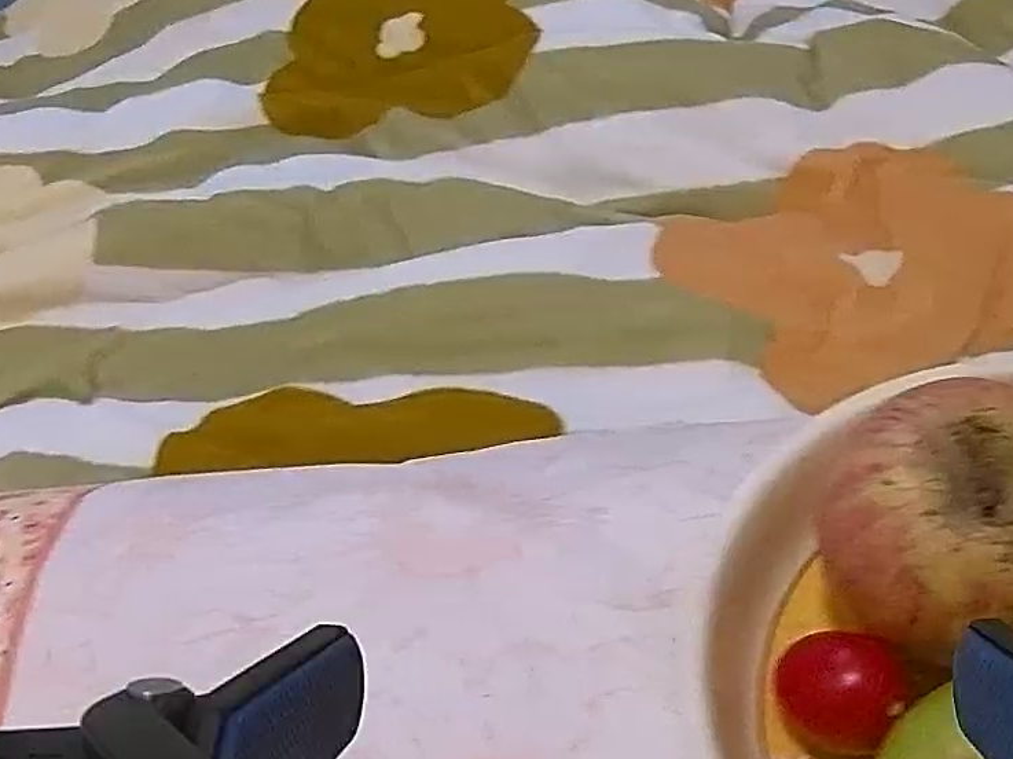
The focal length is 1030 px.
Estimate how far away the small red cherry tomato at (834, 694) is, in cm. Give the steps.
Physical size ≈ 3.1 cm
Edges: (797, 741), (880, 638)
Apparent size = sqrt((880 - 797)^2 + (741 - 638)^2) = 132 px
Depth = focal length * physical size / apparent size = 1030 * 3.1 / 132 = 24.2 cm
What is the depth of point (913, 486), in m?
0.223
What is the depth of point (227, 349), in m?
0.649
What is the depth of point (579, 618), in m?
0.279
